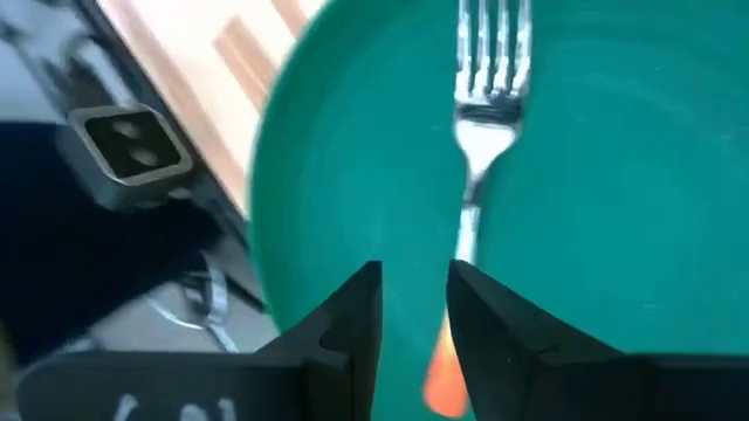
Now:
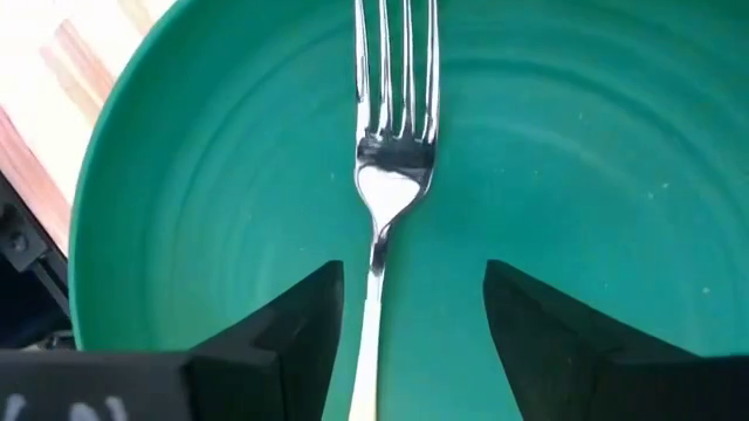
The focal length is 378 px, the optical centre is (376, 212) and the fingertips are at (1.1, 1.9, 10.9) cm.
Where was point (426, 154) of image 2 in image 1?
[519, 107]
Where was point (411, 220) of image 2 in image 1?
[505, 162]
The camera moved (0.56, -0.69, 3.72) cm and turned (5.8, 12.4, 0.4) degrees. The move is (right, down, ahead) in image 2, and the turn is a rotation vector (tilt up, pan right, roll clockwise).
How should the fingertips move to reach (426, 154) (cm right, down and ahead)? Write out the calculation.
In image 1: (519, 107)
Lens distortion: small
Without the rotation = (519, 107) rotated by (-5.8, -12.4, -0.4) degrees = (429, 151)
Parallax in x = 429 − 426 = 3 px, too small to triangulate
Estimated depth ≈ 12.1 cm
Right of the camera = (x − centre x) × depth / focal length = (426 − 376) × 12.1 / 378 = 1.6 cm
Down from the camera = (y − centre y) × depth / focal length = (154 − 212) × 12.1 / 378 = -1.9 cm
Offset = (right, down, depth) − fingertips = (1.6, -1.9, 12.1) − (1.1, 1.9, 10.9) = (0.5, -3.8, 1.2) cm
Between the fingers? no
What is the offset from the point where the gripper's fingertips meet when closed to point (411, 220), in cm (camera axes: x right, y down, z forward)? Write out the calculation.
In image 1: (505, 162)
Lens distortion: small
Without the rotation = (505, 162) rotated by (-5.8, -12.4, -0.4) degrees = (418, 202)
Parallax in y = 202 − 220 = -18 px
Pixels from centre = 202 − 212 = -10 px
Depth = (focal length × move down − pixels from centre × move ahead) / parallax = (378 × (-0.69) − (-10) × 3.72) / (-18) = (-260.82 − (-37.2)) / (-18) = -223.62 / (-18) = 12.4 cm
Right of the camera = (x − centre x) × depth / focal length = (411 − 376) × 12.4 / 378 = 1.1 cm
Down from the camera = (y − centre y) × depth / focal length = (220 − 212) × 12.4 / 378 = 0.3 cm
Offset = (right, down, depth) − fingertips = (1.1, 0.3, 12.4) − (1.1, 1.9, 10.9) = (0.0, -1.6, 1.5) cm
Between the fingers? no
